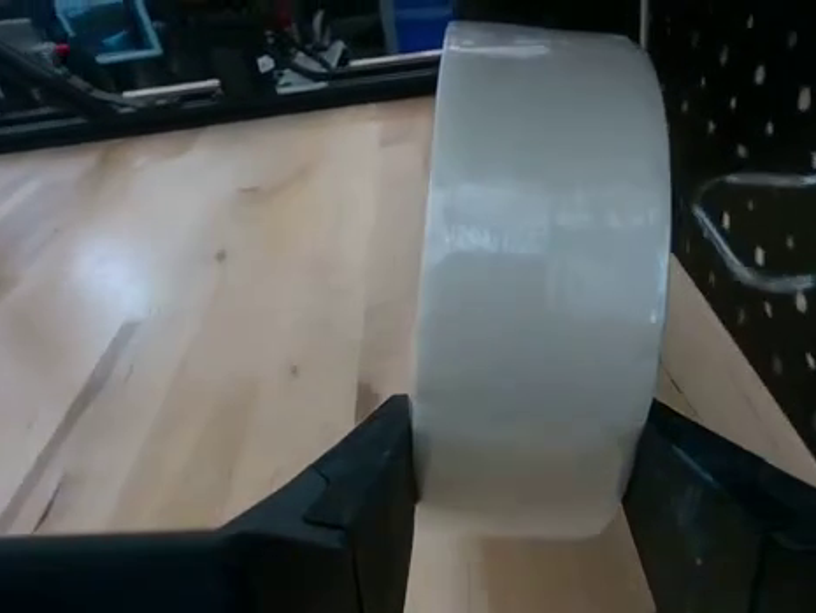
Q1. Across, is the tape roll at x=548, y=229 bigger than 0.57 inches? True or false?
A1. True

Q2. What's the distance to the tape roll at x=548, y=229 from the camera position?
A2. 3.3 inches

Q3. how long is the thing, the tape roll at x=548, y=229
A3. 3.5 inches

